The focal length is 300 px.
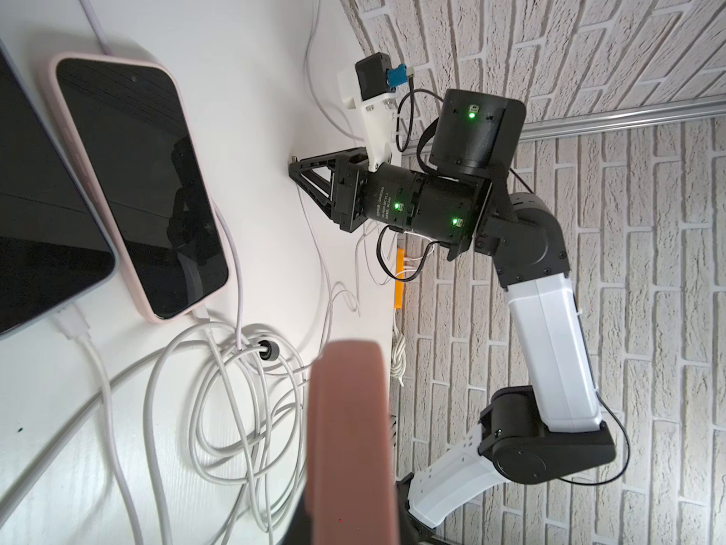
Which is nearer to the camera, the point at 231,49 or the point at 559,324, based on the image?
the point at 231,49

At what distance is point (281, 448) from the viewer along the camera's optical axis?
34.7 centimetres

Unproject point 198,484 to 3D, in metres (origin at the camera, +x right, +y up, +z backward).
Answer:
(-0.137, -0.165, -0.244)

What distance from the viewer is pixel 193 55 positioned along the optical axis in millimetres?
237

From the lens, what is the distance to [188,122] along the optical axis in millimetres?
221

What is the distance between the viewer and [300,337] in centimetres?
38.1

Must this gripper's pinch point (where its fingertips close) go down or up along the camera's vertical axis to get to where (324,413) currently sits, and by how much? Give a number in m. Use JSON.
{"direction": "up", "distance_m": 0.021}

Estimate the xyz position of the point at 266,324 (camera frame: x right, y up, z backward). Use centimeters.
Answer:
(-10.4, -5.2, -32.1)

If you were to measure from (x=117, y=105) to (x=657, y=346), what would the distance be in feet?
3.070

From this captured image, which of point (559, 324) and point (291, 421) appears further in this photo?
point (291, 421)

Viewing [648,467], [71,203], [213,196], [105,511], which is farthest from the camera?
[648,467]

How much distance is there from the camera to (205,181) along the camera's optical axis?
236 mm

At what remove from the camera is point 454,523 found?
0.082m

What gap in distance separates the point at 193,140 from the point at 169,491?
247 mm

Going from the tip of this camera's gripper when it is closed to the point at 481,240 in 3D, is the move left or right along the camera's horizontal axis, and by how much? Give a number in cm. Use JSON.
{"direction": "right", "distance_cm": 11.6}

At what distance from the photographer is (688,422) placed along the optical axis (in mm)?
638

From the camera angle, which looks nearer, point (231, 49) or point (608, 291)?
point (231, 49)

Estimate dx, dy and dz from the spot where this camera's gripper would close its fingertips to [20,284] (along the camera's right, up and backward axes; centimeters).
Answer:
(-16.2, 4.8, -4.7)

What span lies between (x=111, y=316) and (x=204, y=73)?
0.189 m

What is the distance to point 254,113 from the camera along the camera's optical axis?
30.1 cm

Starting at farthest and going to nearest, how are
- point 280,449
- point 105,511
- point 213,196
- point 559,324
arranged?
point 280,449
point 559,324
point 213,196
point 105,511

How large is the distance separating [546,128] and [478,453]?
0.692 metres

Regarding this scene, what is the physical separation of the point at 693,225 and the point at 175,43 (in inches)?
36.57

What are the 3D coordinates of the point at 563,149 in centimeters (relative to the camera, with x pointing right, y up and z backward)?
(47.4, 27.1, -75.3)

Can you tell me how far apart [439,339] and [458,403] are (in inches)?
6.23

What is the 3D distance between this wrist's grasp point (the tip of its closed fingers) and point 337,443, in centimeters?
2.9

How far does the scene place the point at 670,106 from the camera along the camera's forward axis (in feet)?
2.194
